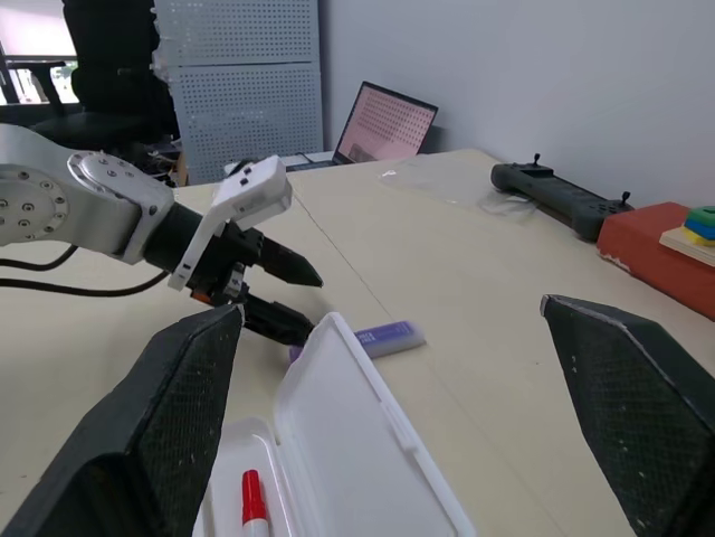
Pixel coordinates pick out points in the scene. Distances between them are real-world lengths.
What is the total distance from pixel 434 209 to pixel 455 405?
1.168 feet

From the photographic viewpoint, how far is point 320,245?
524 millimetres

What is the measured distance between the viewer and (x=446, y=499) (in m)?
0.168

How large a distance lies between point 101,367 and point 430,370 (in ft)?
0.822

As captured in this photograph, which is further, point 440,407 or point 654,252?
point 654,252

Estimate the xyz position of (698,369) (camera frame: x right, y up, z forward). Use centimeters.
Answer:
(5.2, -1.5, 6.5)

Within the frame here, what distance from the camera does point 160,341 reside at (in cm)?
7.5

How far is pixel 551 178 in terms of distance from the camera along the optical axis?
0.672m

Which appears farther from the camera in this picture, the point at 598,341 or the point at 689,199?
the point at 689,199

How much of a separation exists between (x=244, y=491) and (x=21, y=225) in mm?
206

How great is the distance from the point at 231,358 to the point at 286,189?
8.23 inches

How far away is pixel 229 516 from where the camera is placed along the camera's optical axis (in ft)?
0.811

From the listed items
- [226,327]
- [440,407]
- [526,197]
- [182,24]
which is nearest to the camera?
[226,327]

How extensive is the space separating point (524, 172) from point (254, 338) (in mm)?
496

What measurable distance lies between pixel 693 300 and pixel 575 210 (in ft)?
0.555

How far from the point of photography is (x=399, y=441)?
7.74 inches

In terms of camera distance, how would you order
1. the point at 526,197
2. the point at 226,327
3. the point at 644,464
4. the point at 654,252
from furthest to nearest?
the point at 526,197
the point at 654,252
the point at 226,327
the point at 644,464

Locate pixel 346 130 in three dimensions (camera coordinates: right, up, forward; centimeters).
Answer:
(-1.3, 36.4, 115.9)

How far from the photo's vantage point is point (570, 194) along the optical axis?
1.966ft

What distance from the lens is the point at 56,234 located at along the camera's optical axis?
0.274m

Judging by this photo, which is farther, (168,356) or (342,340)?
(342,340)

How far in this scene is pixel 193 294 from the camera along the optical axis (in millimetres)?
322

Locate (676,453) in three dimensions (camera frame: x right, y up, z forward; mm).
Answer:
(46, -26, 62)
